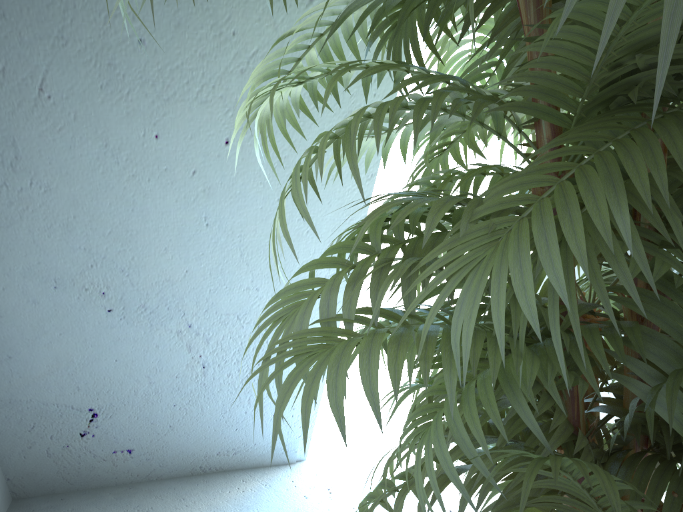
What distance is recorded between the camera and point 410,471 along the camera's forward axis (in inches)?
31.4

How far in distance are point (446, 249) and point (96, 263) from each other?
52.5 inches

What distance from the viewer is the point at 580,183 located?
442 mm

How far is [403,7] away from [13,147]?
101 cm

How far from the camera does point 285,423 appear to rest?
7.54ft

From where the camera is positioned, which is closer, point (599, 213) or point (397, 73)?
point (599, 213)

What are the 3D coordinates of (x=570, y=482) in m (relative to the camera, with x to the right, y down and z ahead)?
(0.20, 0.20, 0.53)

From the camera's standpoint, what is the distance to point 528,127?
640 mm

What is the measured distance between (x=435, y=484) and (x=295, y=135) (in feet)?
3.60

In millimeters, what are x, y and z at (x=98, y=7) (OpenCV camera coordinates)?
(-479, -489, 1165)

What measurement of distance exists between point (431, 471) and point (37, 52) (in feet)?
3.74

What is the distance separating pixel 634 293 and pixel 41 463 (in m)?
2.21

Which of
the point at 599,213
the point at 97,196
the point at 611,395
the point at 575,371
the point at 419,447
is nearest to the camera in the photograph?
the point at 599,213

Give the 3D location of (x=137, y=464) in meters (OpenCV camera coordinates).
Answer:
(-0.77, 0.79, 2.24)

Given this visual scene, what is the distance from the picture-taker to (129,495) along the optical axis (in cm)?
222

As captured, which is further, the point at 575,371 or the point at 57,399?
the point at 57,399

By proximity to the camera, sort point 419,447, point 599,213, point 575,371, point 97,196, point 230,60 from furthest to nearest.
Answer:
point 97,196 > point 230,60 > point 575,371 > point 419,447 > point 599,213

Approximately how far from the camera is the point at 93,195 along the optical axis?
1.44 m

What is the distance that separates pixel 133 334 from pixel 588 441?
146 centimetres

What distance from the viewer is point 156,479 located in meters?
2.34

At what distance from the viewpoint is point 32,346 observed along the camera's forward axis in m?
1.71

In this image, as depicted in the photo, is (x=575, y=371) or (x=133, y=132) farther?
(x=133, y=132)

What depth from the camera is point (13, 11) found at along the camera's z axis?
44.6 inches
